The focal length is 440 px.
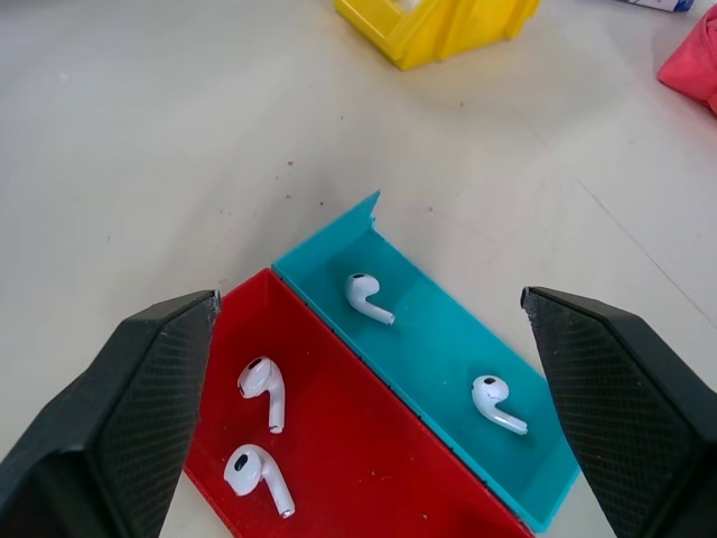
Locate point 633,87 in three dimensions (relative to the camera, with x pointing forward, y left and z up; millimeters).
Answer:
(432, -278, 175)

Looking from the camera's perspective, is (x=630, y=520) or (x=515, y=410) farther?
(x=515, y=410)

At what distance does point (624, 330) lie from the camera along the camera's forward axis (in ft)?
0.24

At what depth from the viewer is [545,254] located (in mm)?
299

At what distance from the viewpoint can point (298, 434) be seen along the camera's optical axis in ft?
0.65

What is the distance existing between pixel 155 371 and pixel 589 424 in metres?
0.07

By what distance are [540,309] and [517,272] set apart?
0.20m

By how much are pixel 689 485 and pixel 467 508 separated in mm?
147

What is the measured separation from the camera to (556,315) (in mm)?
90

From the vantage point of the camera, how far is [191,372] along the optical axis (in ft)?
0.28

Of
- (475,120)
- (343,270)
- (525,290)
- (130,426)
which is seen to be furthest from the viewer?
(475,120)

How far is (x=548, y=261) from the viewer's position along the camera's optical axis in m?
0.30

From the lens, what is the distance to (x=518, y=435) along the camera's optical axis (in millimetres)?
214

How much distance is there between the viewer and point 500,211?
31.5cm

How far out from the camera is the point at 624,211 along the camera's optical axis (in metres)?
0.34

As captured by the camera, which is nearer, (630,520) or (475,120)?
(630,520)

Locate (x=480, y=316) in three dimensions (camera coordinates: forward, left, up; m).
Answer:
(0.256, -0.074, -0.029)

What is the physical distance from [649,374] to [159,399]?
0.244 ft

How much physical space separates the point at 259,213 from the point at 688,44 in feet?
1.51

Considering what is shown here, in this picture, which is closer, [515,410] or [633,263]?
[515,410]

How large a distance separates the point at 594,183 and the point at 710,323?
12.7cm

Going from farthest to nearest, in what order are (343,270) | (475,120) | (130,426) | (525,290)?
(475,120), (343,270), (525,290), (130,426)

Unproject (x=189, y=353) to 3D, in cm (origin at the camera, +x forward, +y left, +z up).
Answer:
(8.5, 3.1, -1.7)
